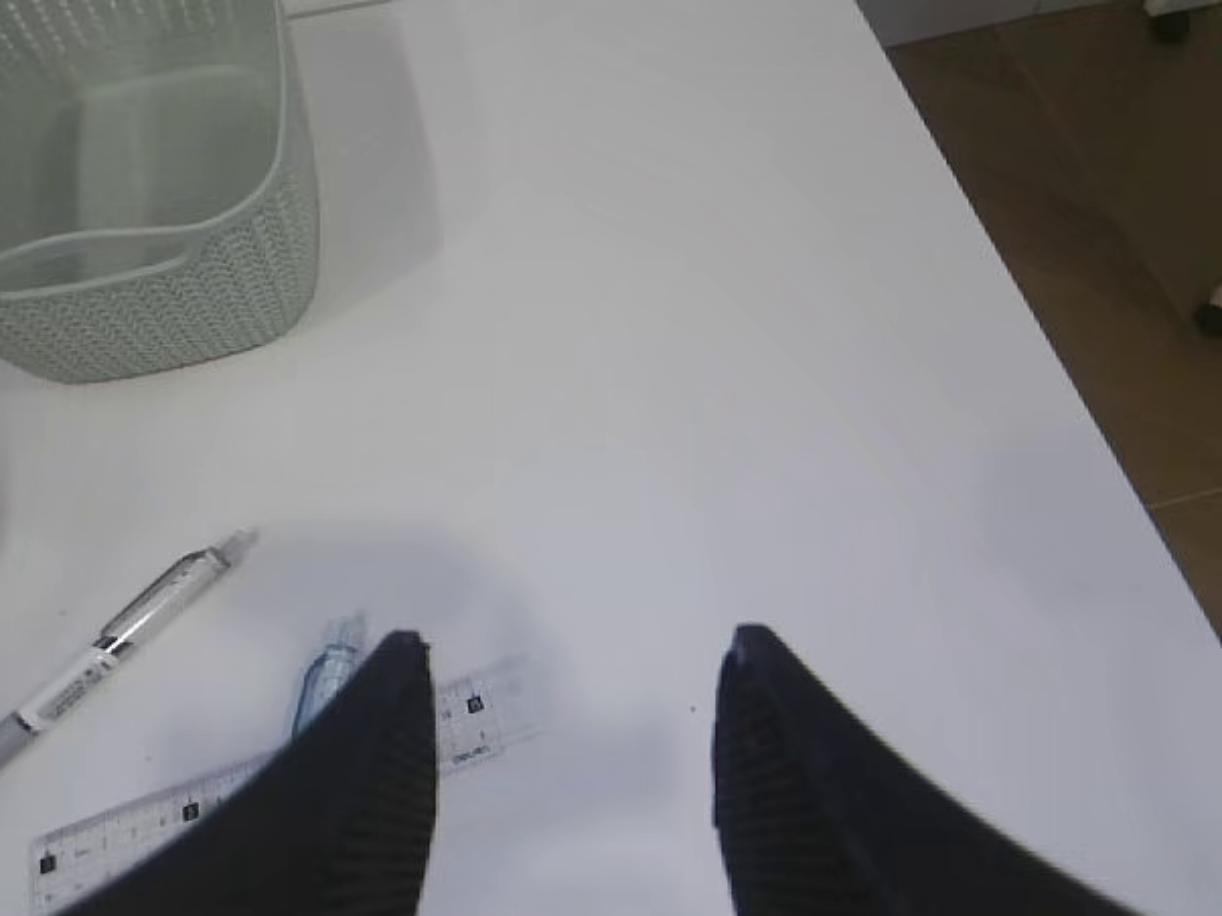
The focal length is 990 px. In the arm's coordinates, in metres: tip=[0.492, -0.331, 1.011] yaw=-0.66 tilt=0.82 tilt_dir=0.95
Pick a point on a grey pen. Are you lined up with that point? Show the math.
Grey pen: at (193, 576)
Where the gripper would land if lowered straight down: (583, 788)
Error right in the image ≈ -0.143 m
Error up in the image ≈ 0.075 m
Image right, in the arm's axes = (cos(yaw), sin(yaw)) = (cos(-0.66), sin(-0.66)) = (0.790, -0.613)
Image up, in the arm's axes = (-sin(yaw), cos(yaw)) = (0.613, 0.790)
Move = error right · image right + error up · image up = -0.143 · (0.790, -0.613) + 0.075 · (0.613, 0.790) = (-0.067, 0.147) m
Target = tip + move = (0.492, -0.331) + (-0.067, 0.147) = (0.425, -0.184) m
Length of the move = √((-0.067)² + 0.147²) = 0.162 m
Lined up (within 0.02 m)? 0.162 ≥ 0.02, so no
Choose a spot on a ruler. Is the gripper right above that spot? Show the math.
Ruler: at (485, 708)
Where the gripper would land if lowered straight down: (583, 788)
Error right in the image ≈ -0.034 m
Error up in the image ≈ 0.026 m
Image right, in the arm's axes = (cos(yaw), sin(yaw)) = (cos(-0.66), sin(-0.66)) = (0.790, -0.613)
Image up, in the arm's axes = (-sin(yaw), cos(yaw)) = (0.613, 0.790)
Move = error right · image right + error up · image up = -0.034 · (0.790, -0.613) + 0.026 · (0.613, 0.790) = (-0.011, 0.041) m
Target = tip + move = (0.492, -0.331) + (-0.011, 0.041) = (0.481, -0.290) m
Length of the move = √((-0.011)² + 0.041²) = 0.042 m
Lined up (within 0.02 m)? 0.042 ≥ 0.02, so no
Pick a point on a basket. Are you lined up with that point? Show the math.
Basket: at (120, 181)
Where the gripper would land if lowered straight down: (583, 788)
Error right in the image ≈ -0.215 m
Error up in the image ≈ 0.275 m
Image right, in the arm's axes = (cos(yaw), sin(yaw)) = (cos(-0.66), sin(-0.66)) = (0.790, -0.613)
Image up, in the arm's axes = (-sin(yaw), cos(yaw)) = (0.613, 0.790)
Move = error right · image right + error up · image up = -0.215 · (0.790, -0.613) + 0.275 · (0.613, 0.790) = (-0.001, 0.349) m
Target = tip + move = (0.492, -0.331) + (-0.001, 0.349) = (0.491, 0.018) m
Length of the move = √((-0.001)² + 0.349²) = 0.349 m
Lined up (within 0.02 m)? 0.349 ≥ 0.02, so no
